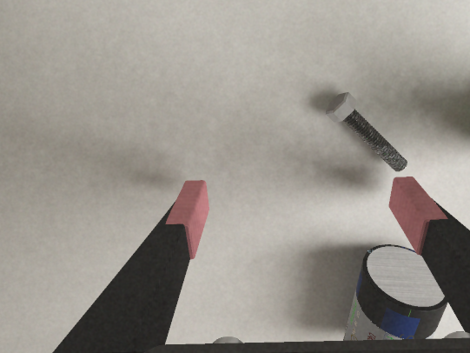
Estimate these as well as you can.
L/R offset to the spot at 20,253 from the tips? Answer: left 5.0 in
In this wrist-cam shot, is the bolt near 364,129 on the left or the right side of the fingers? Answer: right
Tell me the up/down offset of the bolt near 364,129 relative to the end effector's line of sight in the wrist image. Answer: up 1.0 in
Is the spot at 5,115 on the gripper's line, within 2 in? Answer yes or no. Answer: no
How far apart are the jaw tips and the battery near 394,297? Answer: 2.0 in
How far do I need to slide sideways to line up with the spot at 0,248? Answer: left 5.4 in
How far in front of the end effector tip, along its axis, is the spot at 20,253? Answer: 0.5 in
